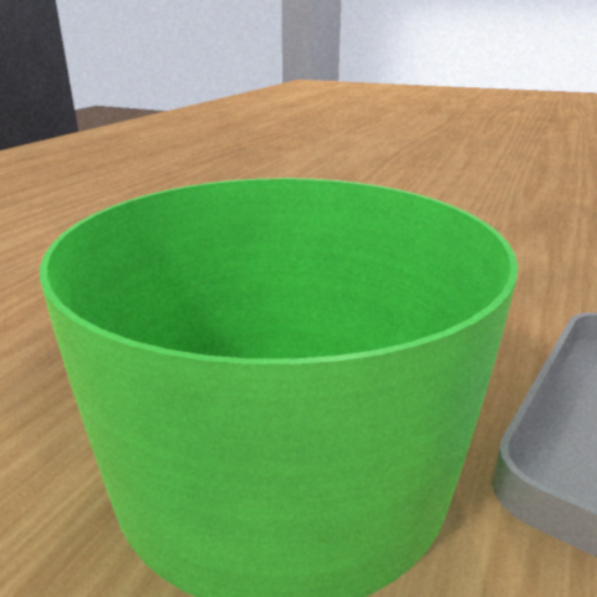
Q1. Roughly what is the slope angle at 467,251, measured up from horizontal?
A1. 88 deg

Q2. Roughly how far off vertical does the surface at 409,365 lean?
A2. 2 deg

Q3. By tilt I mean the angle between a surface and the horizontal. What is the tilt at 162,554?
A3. 85 deg

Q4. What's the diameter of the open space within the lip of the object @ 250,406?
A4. 15cm

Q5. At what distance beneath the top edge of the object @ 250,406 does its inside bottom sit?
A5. 9cm

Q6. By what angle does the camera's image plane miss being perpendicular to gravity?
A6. 63 deg

